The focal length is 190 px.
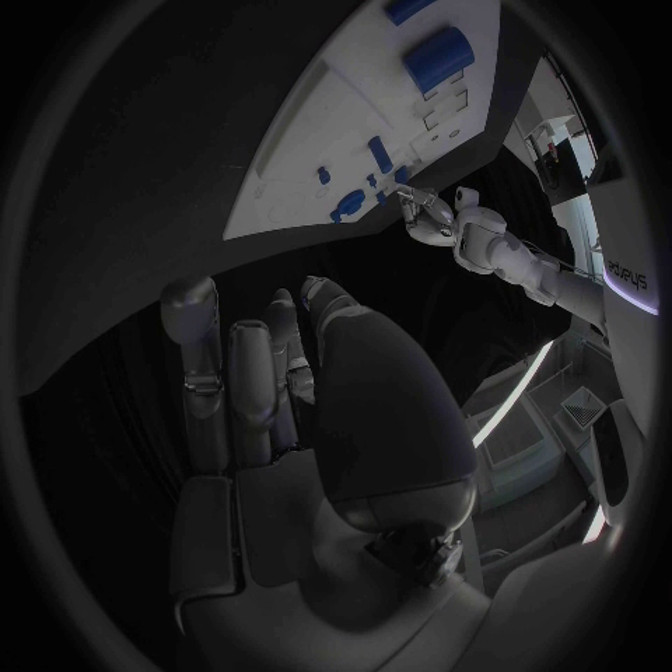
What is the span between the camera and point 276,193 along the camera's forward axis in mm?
212

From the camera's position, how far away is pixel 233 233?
232mm

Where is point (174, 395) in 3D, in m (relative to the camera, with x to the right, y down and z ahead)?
(-0.729, 0.221, 0.680)

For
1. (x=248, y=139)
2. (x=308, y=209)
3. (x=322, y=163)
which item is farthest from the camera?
(x=308, y=209)

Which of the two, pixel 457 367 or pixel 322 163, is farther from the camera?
pixel 457 367

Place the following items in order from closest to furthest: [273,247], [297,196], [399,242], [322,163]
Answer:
1. [322,163]
2. [297,196]
3. [273,247]
4. [399,242]

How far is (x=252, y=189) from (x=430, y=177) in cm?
49.8

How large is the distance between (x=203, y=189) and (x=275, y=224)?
15.1cm

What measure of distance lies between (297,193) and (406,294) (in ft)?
2.746

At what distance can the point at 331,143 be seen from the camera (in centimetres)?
15.6

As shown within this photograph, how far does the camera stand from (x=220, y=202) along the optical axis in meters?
0.174

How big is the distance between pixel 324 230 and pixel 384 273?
0.571m

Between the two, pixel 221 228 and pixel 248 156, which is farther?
pixel 221 228

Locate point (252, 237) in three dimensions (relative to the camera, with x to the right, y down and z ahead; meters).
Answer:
(-0.133, -0.135, 0.288)

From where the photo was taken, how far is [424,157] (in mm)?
276

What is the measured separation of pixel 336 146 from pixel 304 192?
0.091 metres

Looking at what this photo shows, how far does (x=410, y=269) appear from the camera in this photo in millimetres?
917

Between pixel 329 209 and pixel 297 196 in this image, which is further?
pixel 329 209

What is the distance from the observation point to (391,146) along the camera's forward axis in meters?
0.219

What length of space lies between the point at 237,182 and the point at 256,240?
0.477 feet

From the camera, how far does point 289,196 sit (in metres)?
0.233

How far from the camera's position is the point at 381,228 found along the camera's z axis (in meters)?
0.823

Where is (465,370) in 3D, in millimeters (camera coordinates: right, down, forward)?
(840, 171, 997)
